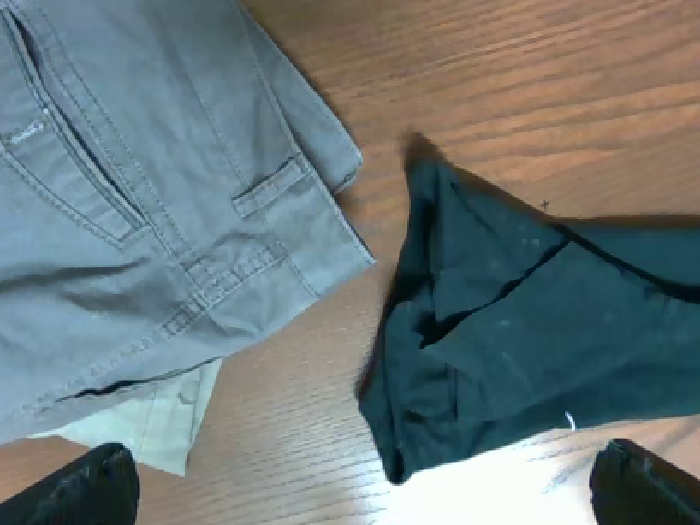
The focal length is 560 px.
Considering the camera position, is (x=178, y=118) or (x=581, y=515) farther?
(x=581, y=515)

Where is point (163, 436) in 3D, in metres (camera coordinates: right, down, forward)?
(-0.114, 0.107, 0.340)

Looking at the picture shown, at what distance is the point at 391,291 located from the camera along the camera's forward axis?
0.359m

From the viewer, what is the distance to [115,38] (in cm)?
27.1

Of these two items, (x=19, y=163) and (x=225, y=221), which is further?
(x=225, y=221)

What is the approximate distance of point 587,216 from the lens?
14.05 inches

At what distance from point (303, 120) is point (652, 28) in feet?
0.776

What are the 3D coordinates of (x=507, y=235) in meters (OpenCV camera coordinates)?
(0.100, -0.017, 0.352)

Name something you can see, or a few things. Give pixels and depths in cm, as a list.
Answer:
- folded grey trousers (55, 188): 26.0 cm
- beige garment (149, 428): 33.3 cm

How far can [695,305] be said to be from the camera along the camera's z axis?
13.57 inches

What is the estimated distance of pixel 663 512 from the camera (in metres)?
0.073

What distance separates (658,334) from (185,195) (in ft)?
0.977

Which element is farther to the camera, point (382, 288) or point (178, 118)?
point (382, 288)

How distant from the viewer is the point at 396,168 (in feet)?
1.180

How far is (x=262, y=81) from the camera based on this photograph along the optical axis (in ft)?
0.976

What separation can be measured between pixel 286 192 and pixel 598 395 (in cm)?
23.1

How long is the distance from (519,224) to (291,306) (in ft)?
0.511

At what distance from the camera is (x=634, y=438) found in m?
0.356
